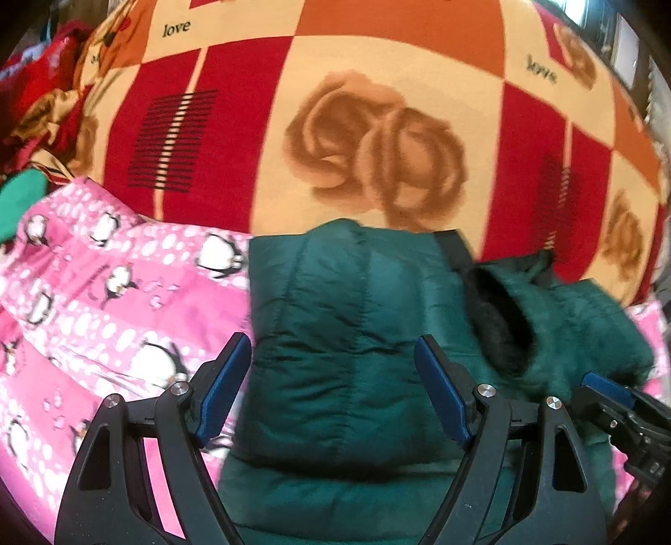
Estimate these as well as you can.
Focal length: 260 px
Q: How much distance separates the camera from the spot at [343, 456] in centimeters? No need to be exact.
A: ~11 cm
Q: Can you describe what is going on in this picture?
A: Robot gripper fingers reach in from the bottom edge toward a padded garment on a patterned sheet. Behind it is a bulky fabric item with a checked design, roses and the word "love". Some other cloth is bunched up at the left side.
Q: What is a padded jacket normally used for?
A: It is worn to keep the body warm in cold weather.
Q: Distance of the dark green quilted jacket at [343, 336] relative to the spot at [438, 325] in centimeters? No need to be exact.
A: ~7 cm
Q: What distance separates the spot at [127, 200] from the spot at [394, 444] in centimeters? No need to be exact.
A: ~40 cm
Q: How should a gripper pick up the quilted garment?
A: Pinch a fold of the fabric firmly and lift slowly so it doesn't slip or snag.
